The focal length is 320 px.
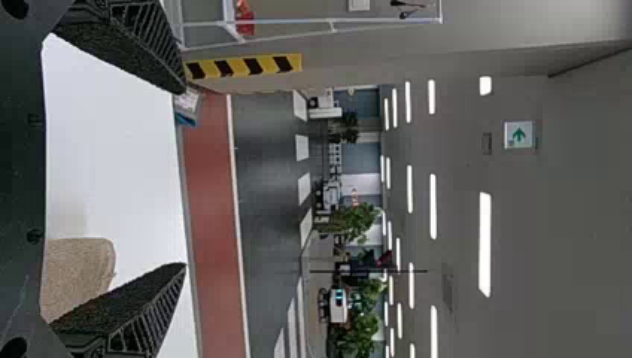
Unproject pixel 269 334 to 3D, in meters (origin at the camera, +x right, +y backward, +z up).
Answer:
(-0.606, -4.131, -2.023)

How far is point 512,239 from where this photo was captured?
128.65 inches

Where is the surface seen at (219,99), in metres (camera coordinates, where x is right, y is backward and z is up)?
(-0.861, -2.883, 0.701)

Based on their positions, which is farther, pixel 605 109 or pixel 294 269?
pixel 294 269

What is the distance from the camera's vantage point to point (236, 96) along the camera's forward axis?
3337 mm

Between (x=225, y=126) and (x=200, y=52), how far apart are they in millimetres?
1052

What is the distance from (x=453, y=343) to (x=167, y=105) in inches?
238.53

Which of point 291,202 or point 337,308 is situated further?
point 337,308

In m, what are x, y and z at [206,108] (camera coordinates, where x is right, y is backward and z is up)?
(-0.885, -2.598, 0.560)

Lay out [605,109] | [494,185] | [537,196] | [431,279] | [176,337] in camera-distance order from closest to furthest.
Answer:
1. [176,337]
2. [605,109]
3. [537,196]
4. [494,185]
5. [431,279]

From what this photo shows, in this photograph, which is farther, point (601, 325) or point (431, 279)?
point (431, 279)

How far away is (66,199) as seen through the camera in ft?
0.976

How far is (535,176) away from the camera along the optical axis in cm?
282.2

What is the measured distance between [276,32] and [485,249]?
3475mm

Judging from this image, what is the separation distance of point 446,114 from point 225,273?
14.012ft

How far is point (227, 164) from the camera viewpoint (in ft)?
9.921

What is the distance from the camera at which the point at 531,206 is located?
290.6 cm

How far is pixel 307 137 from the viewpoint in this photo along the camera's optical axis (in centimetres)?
851.3

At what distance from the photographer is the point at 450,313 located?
17.463 feet

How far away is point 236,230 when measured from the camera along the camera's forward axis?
10.444 ft

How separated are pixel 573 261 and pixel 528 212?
65.0 centimetres

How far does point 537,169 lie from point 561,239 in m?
0.623

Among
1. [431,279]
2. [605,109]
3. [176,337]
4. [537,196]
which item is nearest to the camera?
[176,337]
